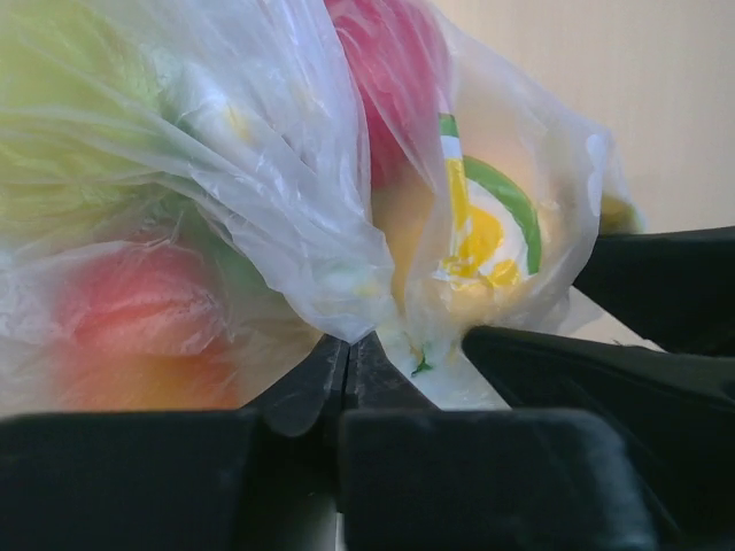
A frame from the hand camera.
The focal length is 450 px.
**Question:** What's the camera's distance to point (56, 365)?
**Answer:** 14.6 cm

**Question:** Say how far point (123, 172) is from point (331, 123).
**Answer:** 6.6 cm

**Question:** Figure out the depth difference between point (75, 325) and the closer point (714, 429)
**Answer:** 3.9 cm

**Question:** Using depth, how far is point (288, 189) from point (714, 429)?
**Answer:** 12.4 cm

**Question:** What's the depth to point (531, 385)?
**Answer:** 14.2 cm

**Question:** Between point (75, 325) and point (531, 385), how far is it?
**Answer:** 14.8 cm

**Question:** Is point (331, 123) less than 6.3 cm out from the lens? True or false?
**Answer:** false

